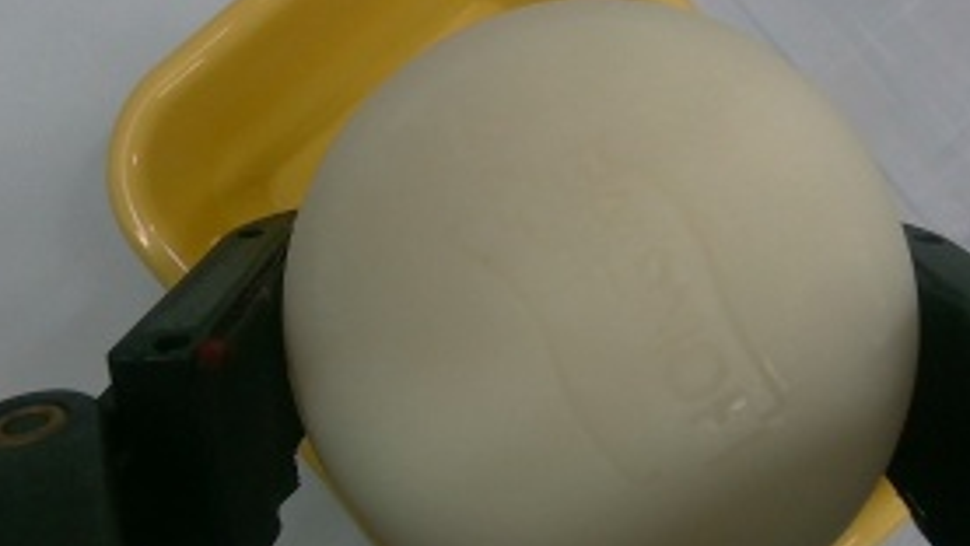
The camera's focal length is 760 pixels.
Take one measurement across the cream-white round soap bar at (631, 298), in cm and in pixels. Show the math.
Actual size ~ 6.3 cm
Edge pixels: (340, 492), (859, 147)
Size in the image = sqrt((859 - 340)**2 + (492 - 147)**2) = 623 px
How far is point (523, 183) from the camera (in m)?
0.072
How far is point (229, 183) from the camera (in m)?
0.147
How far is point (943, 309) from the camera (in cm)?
7.7
